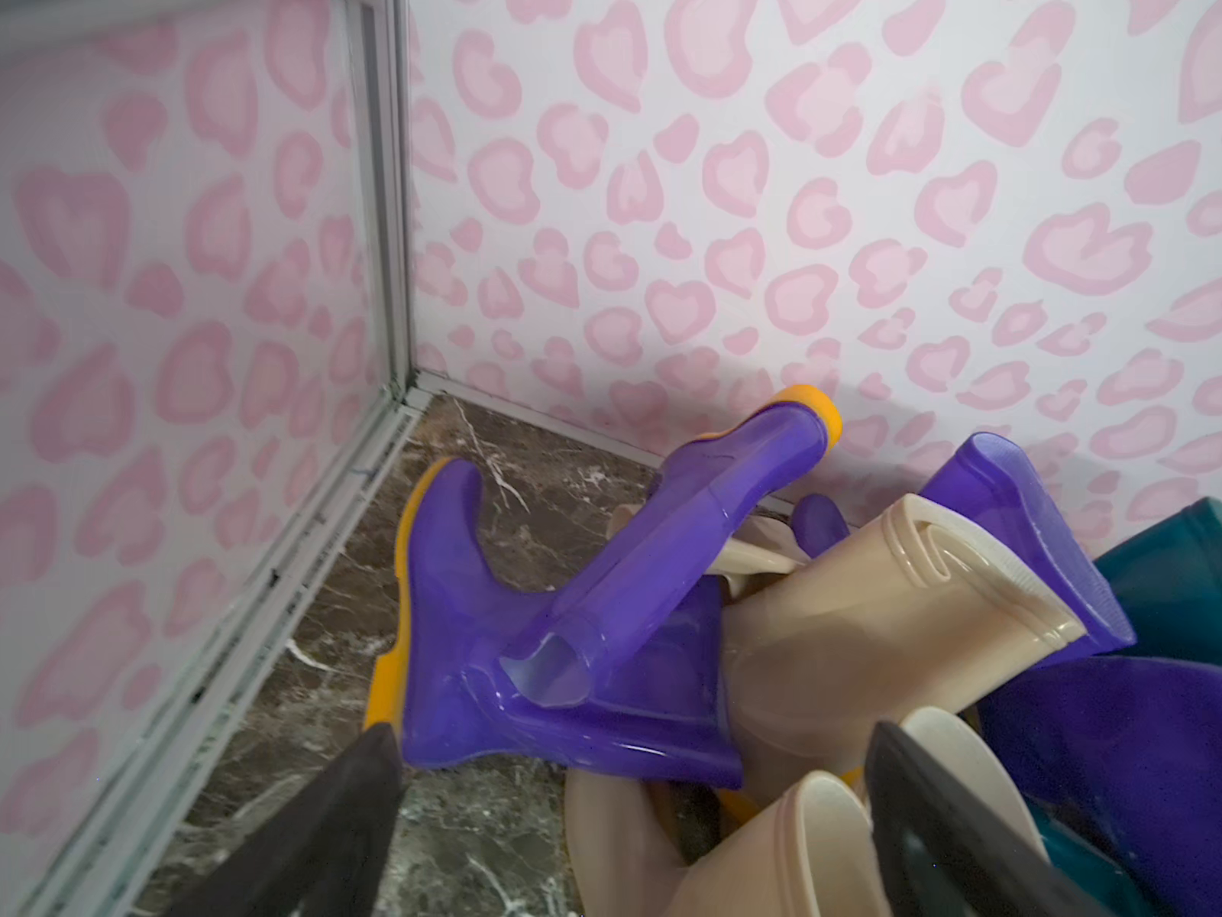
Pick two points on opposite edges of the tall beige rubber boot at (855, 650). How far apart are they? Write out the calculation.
Actual size ≈ 22.6 cm
Edge pixels: (732, 728), (1013, 553)
Size in pixels = √((1013 - 732)² + (728 - 553)²) = 331 px
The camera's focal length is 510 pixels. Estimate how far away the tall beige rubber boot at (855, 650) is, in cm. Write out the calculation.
Distance = focal length × actual size / size in pixels = 510 × 22.6 / 331 = 34.8 cm
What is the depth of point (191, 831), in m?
0.342
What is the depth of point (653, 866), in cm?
33.5
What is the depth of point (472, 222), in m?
0.507
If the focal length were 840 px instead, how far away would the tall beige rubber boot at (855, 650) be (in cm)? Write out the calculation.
Distance = focal length × actual size / size in pixels = 840 × 22.6 / 331 = 57.4 cm
